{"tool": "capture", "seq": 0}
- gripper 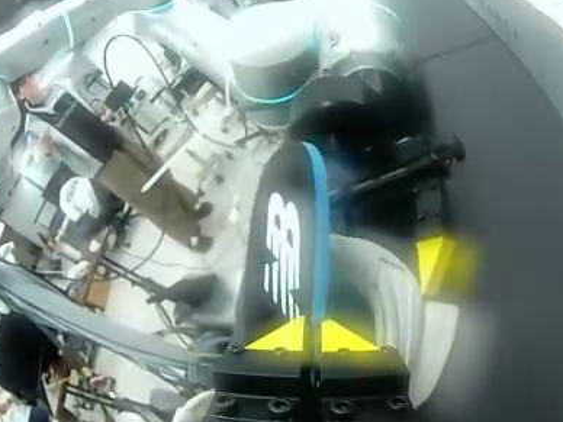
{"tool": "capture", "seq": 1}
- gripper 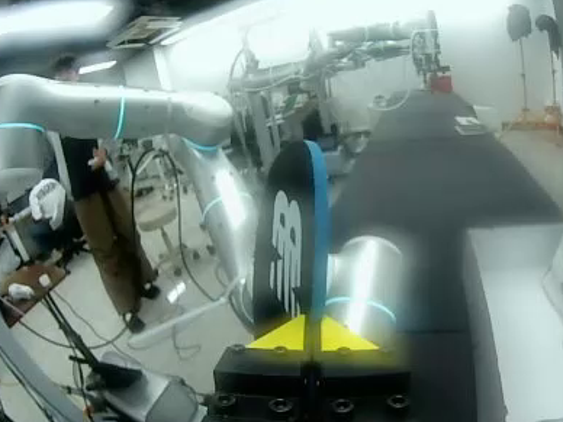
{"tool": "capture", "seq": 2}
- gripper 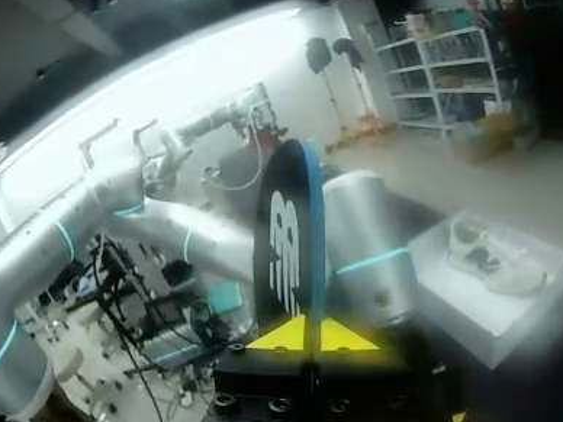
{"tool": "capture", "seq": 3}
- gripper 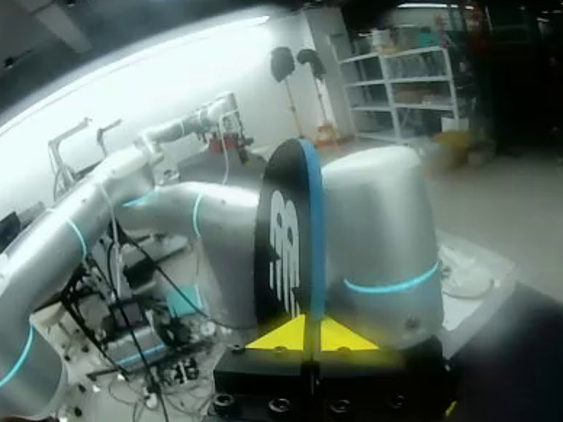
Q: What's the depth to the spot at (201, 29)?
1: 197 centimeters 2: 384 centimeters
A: 2
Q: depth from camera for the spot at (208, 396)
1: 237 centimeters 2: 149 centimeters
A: 2
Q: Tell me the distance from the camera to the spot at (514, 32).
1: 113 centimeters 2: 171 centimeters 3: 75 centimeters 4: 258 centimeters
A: 4
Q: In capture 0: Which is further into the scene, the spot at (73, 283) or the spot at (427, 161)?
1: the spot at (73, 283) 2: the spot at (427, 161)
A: 1
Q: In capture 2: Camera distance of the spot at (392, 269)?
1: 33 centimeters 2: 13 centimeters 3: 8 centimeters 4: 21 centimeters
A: 1
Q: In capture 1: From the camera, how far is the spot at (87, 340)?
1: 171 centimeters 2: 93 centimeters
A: 1
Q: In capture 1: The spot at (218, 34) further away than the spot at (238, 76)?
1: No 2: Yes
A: 2
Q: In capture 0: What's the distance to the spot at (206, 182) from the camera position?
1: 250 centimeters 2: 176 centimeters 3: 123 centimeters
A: 1
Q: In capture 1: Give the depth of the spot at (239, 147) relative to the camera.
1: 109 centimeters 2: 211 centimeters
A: 2
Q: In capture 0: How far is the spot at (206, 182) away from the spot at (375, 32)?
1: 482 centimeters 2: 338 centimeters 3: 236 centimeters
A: 3
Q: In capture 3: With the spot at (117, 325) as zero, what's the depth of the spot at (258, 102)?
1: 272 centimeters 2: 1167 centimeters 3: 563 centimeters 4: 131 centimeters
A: 1
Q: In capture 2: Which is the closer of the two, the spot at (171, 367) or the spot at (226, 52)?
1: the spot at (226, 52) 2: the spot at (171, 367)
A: 2
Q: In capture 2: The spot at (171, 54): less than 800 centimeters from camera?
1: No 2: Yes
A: 2
